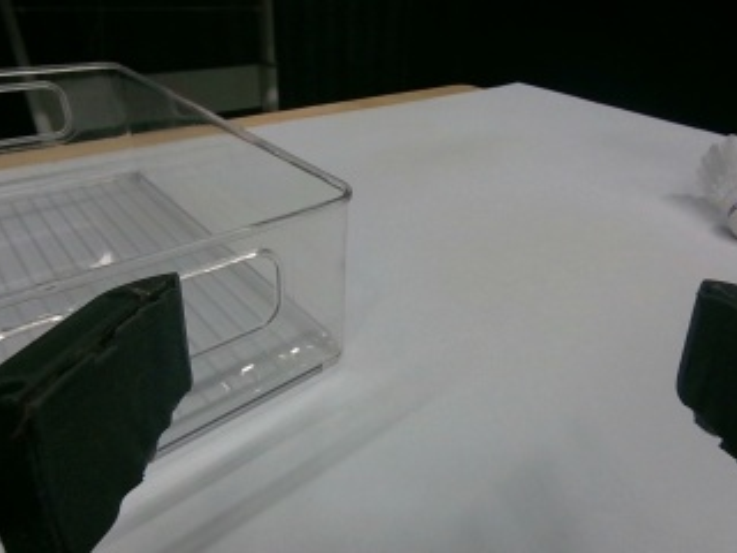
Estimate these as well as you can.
point x=171, y=208 minus point x=427, y=392 depth:
12.5 cm
3D dist point x=542, y=187 to point x=434, y=328:
21.5 cm
viewer distance to point x=291, y=505:
16.3 cm
depth to point x=434, y=328:
24.1 cm
camera range to point x=567, y=240:
32.4 cm
depth reading for point x=523, y=238:
32.5 cm
point x=542, y=187 camera range:
39.9 cm
straight-line distance point x=523, y=238 to point x=427, y=392:
15.9 cm
